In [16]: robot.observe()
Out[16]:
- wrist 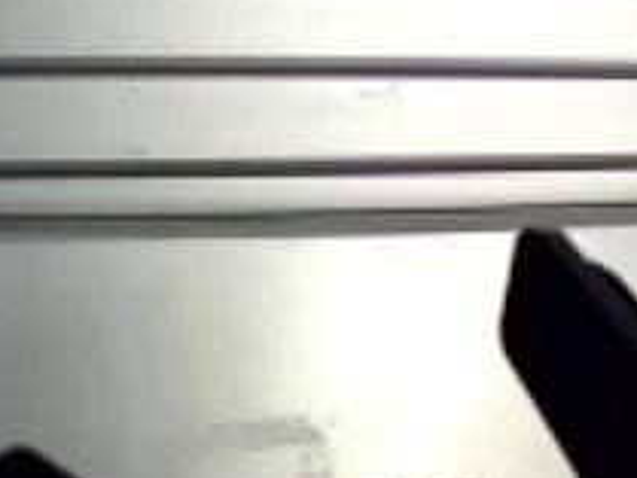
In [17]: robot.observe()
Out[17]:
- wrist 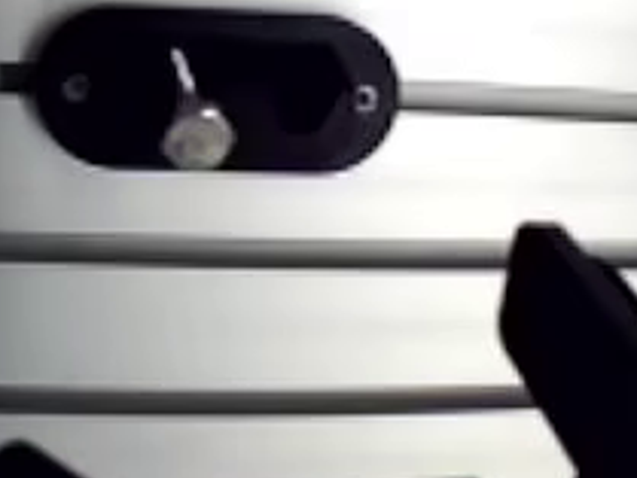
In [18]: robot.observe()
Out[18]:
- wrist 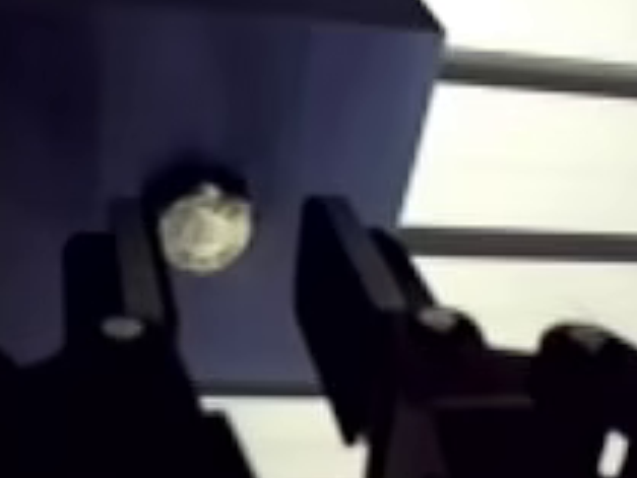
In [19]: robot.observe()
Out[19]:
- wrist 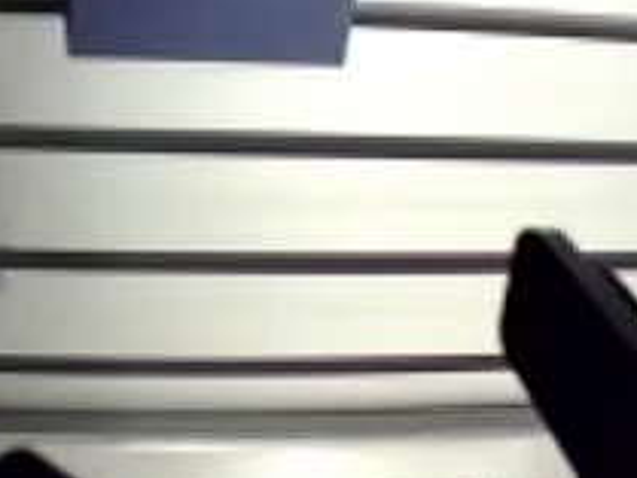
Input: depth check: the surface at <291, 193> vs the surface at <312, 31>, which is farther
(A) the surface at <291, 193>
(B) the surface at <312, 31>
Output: A
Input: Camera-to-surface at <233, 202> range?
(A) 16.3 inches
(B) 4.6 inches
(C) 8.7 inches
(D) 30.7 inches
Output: A
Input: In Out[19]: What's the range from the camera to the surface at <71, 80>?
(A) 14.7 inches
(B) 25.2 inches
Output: A
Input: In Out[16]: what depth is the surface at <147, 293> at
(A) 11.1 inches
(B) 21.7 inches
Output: B
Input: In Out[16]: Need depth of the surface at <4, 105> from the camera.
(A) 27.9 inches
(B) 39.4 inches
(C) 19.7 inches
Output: C
